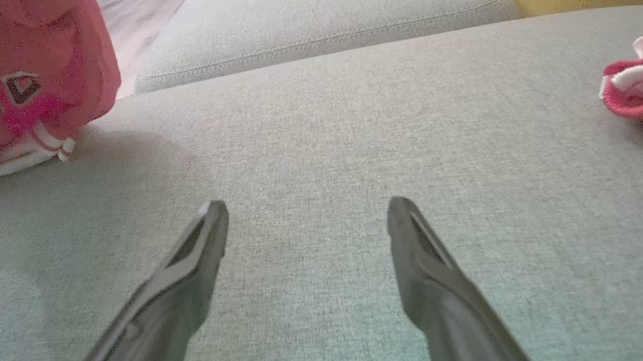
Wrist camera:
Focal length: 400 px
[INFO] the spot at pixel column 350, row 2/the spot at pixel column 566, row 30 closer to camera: The spot at pixel column 566, row 30
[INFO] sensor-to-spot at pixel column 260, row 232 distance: 0.188m
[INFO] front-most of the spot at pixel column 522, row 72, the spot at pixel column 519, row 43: The spot at pixel column 522, row 72
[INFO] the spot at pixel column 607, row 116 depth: 0.217m
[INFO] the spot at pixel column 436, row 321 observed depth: 0.079m
